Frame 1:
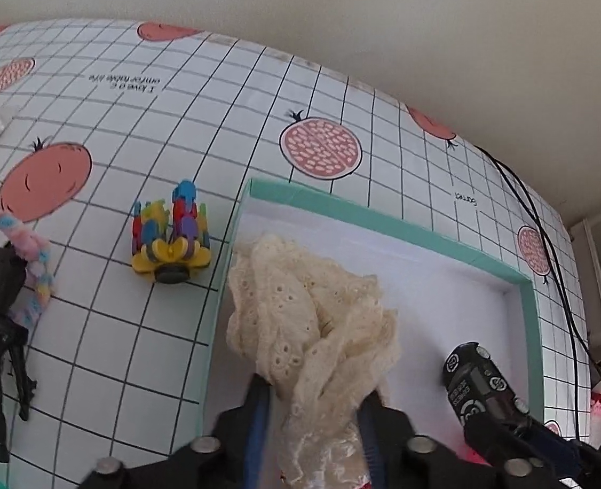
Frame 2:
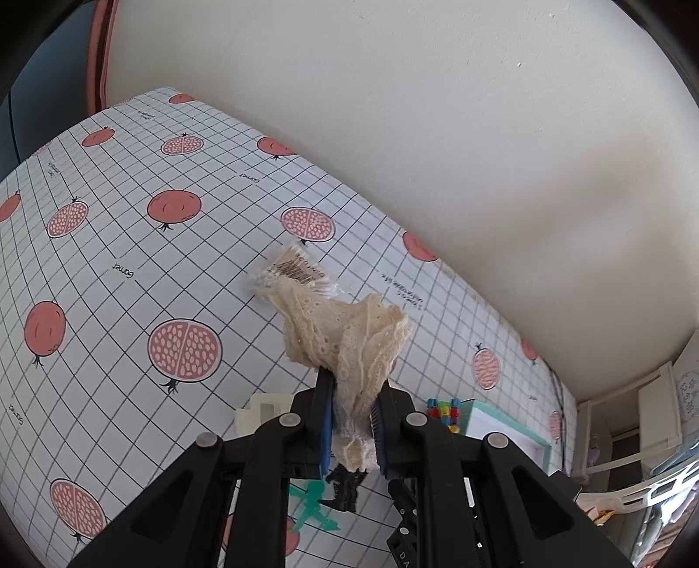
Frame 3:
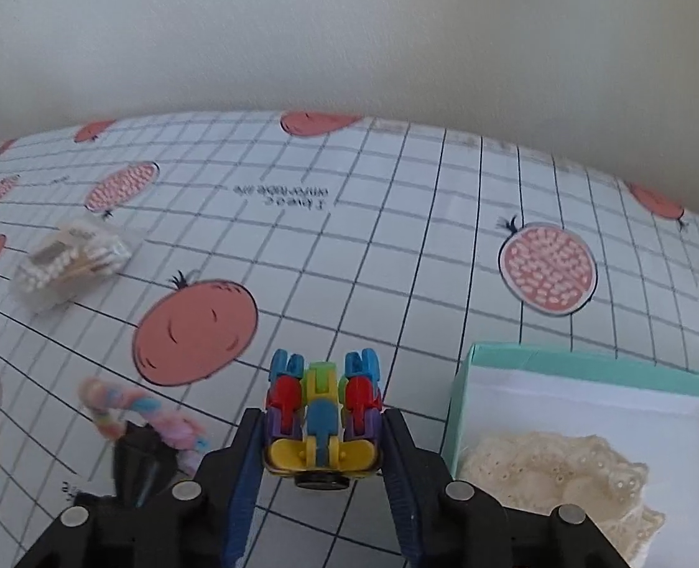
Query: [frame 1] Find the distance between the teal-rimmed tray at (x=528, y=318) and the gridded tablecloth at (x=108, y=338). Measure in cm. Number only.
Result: 28.4
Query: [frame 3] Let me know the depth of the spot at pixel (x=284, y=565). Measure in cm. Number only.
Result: 11.5
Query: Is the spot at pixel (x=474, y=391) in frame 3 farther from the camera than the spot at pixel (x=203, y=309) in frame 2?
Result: nope
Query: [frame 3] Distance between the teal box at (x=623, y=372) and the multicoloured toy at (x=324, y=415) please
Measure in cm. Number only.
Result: 12.9
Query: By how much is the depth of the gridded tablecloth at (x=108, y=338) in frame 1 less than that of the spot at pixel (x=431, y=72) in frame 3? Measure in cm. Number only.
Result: 16.6
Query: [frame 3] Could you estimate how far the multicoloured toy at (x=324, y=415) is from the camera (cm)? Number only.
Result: 10.1
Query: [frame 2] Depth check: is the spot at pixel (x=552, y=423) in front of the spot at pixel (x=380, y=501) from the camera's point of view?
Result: nope
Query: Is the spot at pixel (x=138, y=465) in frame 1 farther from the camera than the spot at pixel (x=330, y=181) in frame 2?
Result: nope
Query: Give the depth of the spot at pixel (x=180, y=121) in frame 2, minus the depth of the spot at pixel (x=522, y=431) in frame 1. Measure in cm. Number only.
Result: 21.4
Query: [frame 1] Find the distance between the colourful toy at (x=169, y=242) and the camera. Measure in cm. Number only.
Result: 13.7
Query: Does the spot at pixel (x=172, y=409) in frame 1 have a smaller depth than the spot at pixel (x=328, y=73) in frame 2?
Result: yep
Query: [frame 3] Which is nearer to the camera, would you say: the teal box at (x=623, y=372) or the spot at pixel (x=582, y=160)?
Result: teal box at (x=623, y=372)
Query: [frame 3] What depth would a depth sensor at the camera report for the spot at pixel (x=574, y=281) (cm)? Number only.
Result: 19.0
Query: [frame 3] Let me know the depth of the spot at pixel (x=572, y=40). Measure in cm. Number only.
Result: 22.9
